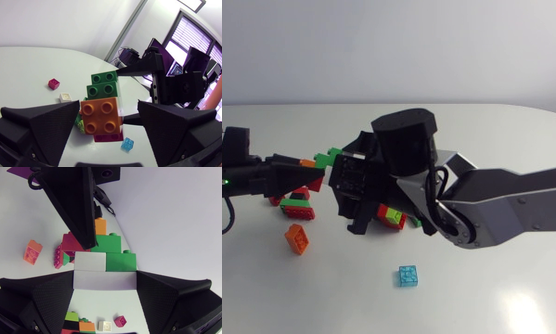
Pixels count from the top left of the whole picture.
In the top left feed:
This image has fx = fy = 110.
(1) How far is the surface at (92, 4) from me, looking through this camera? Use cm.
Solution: 65.6 cm
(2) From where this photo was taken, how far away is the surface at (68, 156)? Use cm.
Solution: 18.3 cm
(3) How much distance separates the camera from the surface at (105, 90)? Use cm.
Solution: 10.6 cm
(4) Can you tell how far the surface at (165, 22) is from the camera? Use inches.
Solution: 67.7 in
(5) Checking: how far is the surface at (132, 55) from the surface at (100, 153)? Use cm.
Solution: 138.1 cm
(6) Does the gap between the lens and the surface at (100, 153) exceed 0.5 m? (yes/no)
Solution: no
